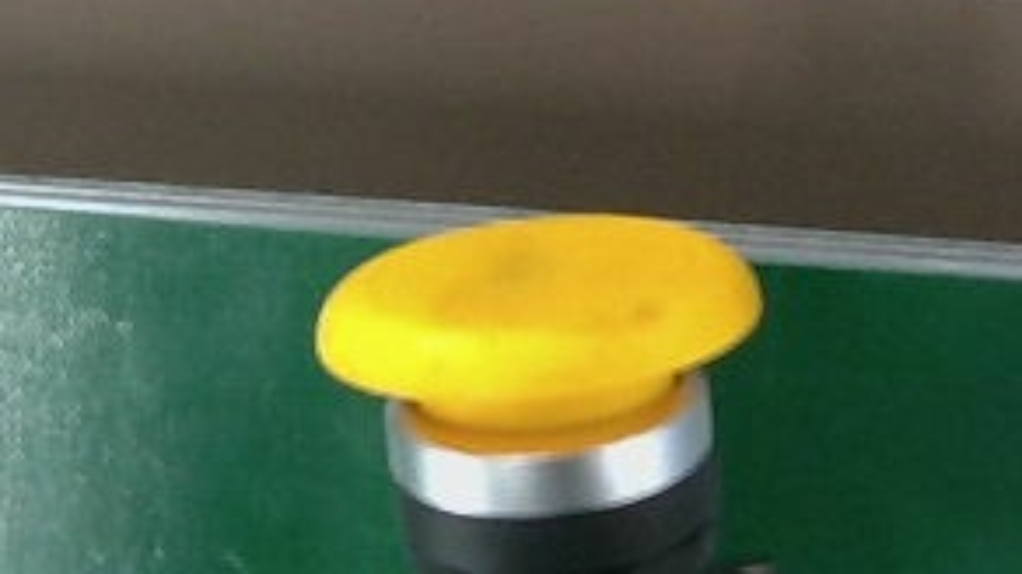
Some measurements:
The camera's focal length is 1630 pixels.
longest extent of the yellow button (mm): 40
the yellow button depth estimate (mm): 142
